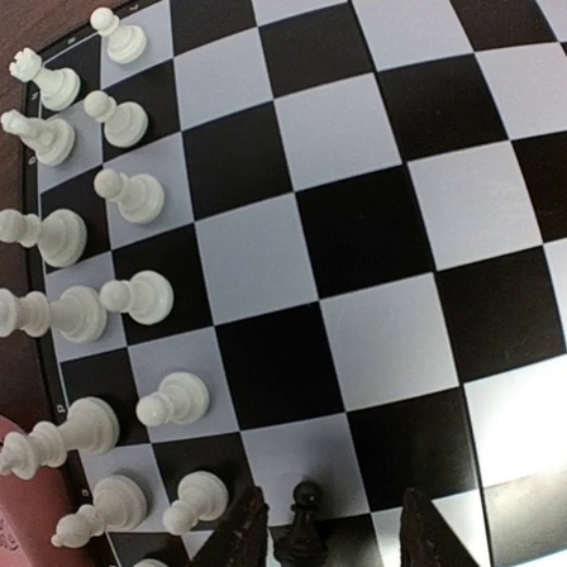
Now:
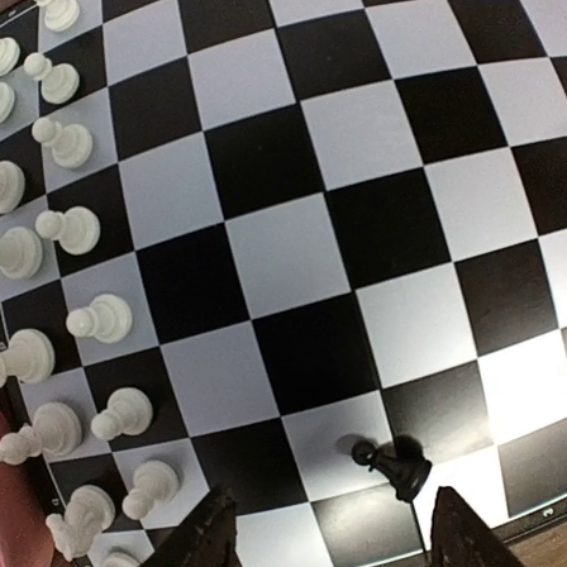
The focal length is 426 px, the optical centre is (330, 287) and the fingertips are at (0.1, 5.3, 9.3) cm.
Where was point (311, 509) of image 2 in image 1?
out of view
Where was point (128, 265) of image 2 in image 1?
[206, 340]
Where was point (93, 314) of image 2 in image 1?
[166, 401]
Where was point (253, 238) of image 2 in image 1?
[352, 321]
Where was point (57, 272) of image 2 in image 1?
[124, 339]
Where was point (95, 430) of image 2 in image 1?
[166, 523]
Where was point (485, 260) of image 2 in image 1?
out of view
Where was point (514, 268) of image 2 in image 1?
out of view
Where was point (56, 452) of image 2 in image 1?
[119, 527]
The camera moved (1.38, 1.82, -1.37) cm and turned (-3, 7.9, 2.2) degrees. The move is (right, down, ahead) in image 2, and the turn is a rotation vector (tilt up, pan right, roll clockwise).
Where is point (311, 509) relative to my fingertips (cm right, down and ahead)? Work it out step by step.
In image 1: out of view, so can't triangulate
Depth by eye ≈ 12.8 cm
Right of the camera ≈ -0.6 cm
Down from the camera ≈ 7.3 cm
Offset = (right, down, depth) - fingertips = (-0.6, 7.3, 12.8) - (0.1, 5.3, 9.3) = (-0.7, 2.0, 3.5) cm
If I closed now, would that point be between the fingertips? no
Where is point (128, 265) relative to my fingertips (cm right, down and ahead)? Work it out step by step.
In image 1: (206, 340)
Lens distortion: large, but it mostly cancels out here
Corrected for the turn = (206, 340) rotated by (3, -7.9, -2.2) degrees = (142, 326)
Parallax in y = 326 - 265 = 61 px
Pixels from centre = 326 - 287 = 39 px
Depth = (focal length * move down - pixels from centre * move ahead) / parallax = (426 * 1.82 - 39 * (-1.37)) / 61 = (775.32 - (-53.43)) / 61 = 828.75 / 61 = 13.6 cm
Right of the camera ≈ -7.0 cm
Down from the camera ≈ -0.8 cm
Offset = (right, down, depth) - fingertips = (-7.0, -0.8, 13.6) - (0.1, 5.3, 9.3) = (-7.1, -6.1, 4.3) cm
If I closed now, would that point be between the fingertips? no
